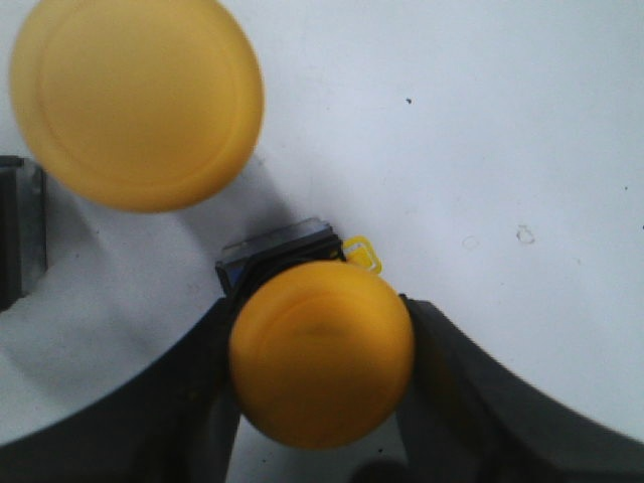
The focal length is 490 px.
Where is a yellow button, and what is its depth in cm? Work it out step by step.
Location: (322, 352)
Endpoints: (322, 261), (322, 449)
Apparent span = 449 - 261 = 188 px
True span: about 3.8 cm
Depth = focal length * true span / apparent span = 490 * 3.8 / 188 = 9.9 cm
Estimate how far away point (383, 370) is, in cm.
10.0
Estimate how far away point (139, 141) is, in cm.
7.8
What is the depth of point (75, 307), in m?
0.153
